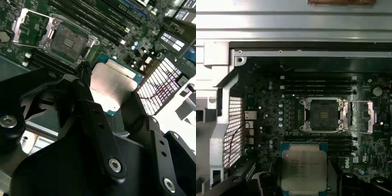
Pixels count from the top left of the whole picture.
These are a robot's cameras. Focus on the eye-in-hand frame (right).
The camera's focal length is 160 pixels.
The open socket located at (x=322, y=115): less than 0.2 m from camera?
Answer: no
Depth estimate for the surface at (x=334, y=169), please. Use m. A rough figure will do.
Answer: 0.12 m
What's the z-distance of the cpu located at (x=303, y=172) from the camera? Use m. A rough figure will do.
Answer: 0.15 m
Estimate how far the open socket located at (x=322, y=115) lies from the surface at (x=220, y=39) in the physical scene. Use m. A rough figure will do.
Answer: 0.29 m
Depth estimate for the surface at (x=220, y=39), please. Use m. A rough figure will do.
Answer: 0.37 m
